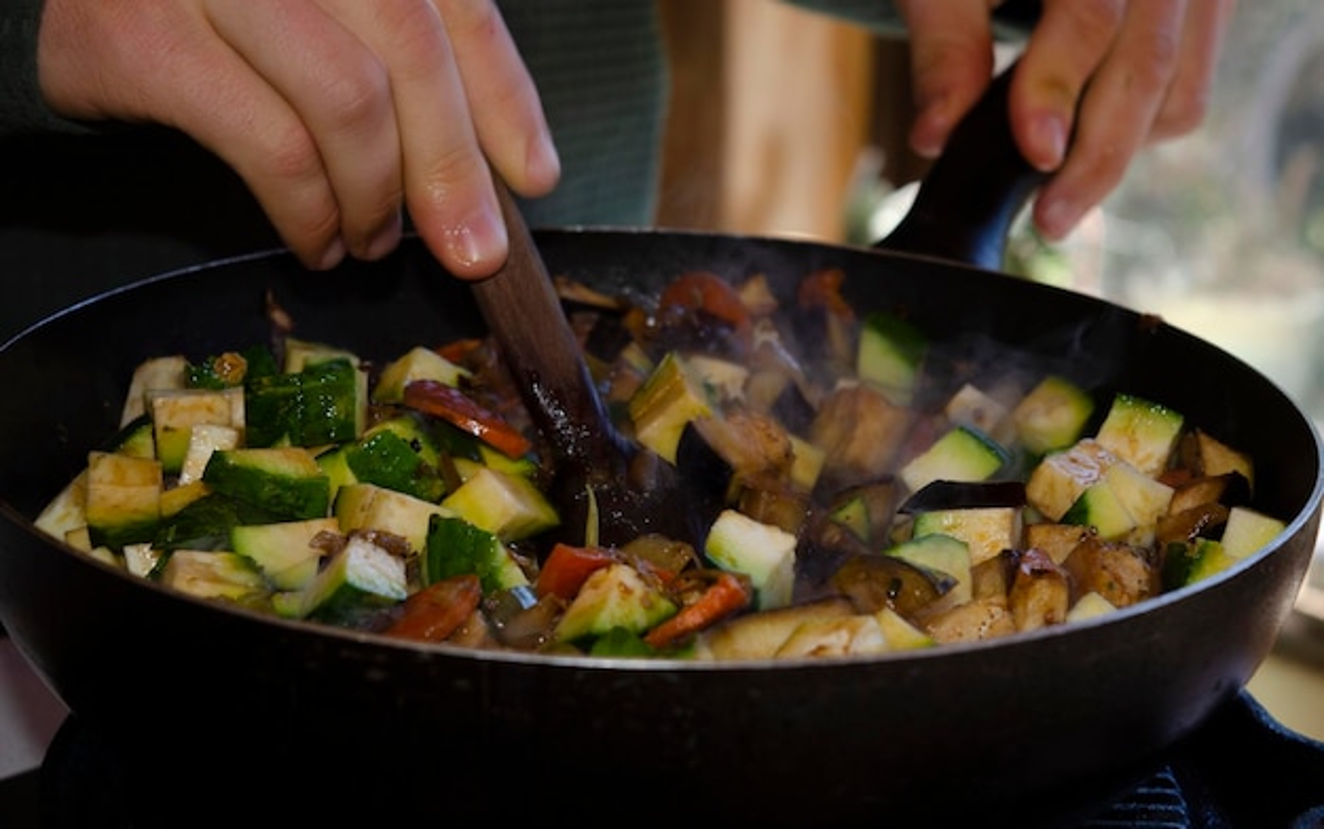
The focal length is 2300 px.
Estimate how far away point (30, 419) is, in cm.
51.2
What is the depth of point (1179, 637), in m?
0.402
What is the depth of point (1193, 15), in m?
0.652
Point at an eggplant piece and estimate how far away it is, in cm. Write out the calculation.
Location: (965, 495)
Opposite edges: (902, 504), (1024, 491)
Span in the image = √((1024 − 902)² + (504 − 491)²) = 123 px
True span ≈ 2.8 cm
Depth = focal length × true span ÷ span in the image = 2300 × 2.8 ÷ 123 = 52.4 cm
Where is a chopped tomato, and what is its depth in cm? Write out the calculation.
Location: (466, 415)
Opposite edges: (407, 385), (531, 447)
Span in the image = √((531 − 407)² + (447 − 385)²) = 139 px
True span ≈ 3.2 cm
Depth = focal length × true span ÷ span in the image = 2300 × 3.2 ÷ 139 = 52.9 cm
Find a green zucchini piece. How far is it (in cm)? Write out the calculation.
Location: (347, 586)
Opposite edges: (278, 612), (402, 565)
Span in the image = √((402 − 278)² + (612 − 565)²) = 133 px
True span ≈ 2.6 cm
Depth = focal length × true span ÷ span in the image = 2300 × 2.6 ÷ 133 = 45.0 cm
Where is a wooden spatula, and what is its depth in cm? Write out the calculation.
Location: (576, 411)
Opposite edges: (500, 182), (644, 529)
Span in the image = √((644 − 500)² + (529 − 182)²) = 376 px
True span ≈ 8.5 cm
Depth = focal length × true span ÷ span in the image = 2300 × 8.5 ÷ 376 = 52.0 cm
